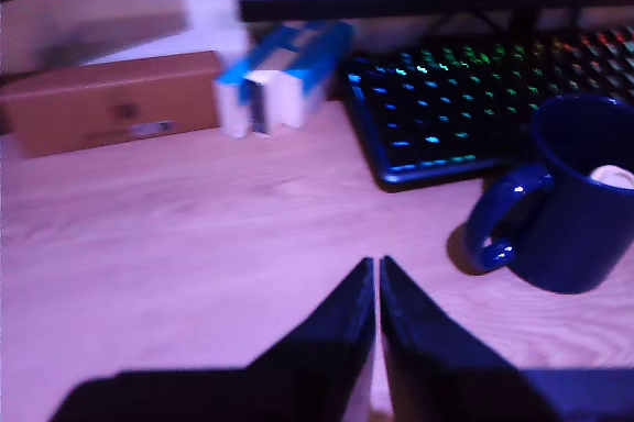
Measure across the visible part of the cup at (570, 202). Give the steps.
Physical size ~ 12.2 cm
Opposite edges: (523, 277), (632, 107)
Size in the image = sqrt((632 - 523)**2 + (277 - 107)**2) = 202 px
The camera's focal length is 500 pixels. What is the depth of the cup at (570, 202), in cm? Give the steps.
Depth = focal length * physical size / size in the image = 500 * 12.2 / 202 = 30.2 cm
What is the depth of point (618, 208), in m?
0.25
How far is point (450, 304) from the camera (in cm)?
30.1
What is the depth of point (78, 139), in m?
0.36
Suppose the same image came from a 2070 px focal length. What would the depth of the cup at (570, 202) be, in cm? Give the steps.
Depth = focal length * physical size / size in the image = 2070 * 12.2 / 202 = 125.0 cm
